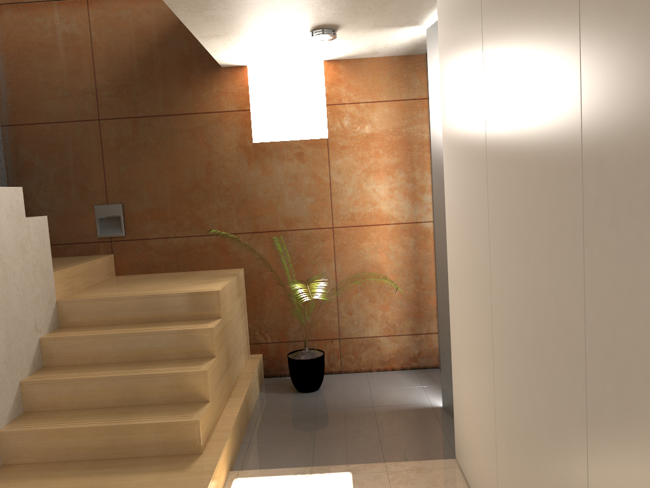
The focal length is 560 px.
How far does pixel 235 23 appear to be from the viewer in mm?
3314

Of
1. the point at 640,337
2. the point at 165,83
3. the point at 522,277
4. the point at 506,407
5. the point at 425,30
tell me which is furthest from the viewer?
the point at 165,83

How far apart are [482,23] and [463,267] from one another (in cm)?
106

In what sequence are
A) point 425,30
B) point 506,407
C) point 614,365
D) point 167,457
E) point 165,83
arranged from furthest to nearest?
point 165,83 > point 425,30 > point 167,457 > point 506,407 > point 614,365

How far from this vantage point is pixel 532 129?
1623 millimetres

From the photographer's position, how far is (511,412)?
78.1 inches

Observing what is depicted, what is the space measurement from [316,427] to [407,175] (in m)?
2.07

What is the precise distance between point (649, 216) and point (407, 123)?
3.52 meters

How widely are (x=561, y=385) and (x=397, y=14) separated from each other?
2524 mm

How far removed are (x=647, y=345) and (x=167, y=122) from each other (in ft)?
13.2

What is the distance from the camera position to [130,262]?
4.58 metres

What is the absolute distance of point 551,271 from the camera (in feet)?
5.07

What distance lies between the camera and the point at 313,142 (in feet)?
14.7

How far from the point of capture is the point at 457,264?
2703 mm

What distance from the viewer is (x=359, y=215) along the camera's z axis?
4.53m

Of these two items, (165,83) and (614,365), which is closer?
(614,365)

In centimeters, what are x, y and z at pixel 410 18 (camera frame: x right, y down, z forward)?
(52, -138, 344)

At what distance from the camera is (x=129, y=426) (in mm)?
2895

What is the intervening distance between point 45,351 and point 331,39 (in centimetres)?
263

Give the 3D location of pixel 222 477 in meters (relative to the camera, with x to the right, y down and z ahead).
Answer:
(-0.52, 1.19, 2.88)

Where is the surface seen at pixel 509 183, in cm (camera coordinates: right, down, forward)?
(61, -20, 186)

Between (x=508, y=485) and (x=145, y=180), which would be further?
(x=145, y=180)
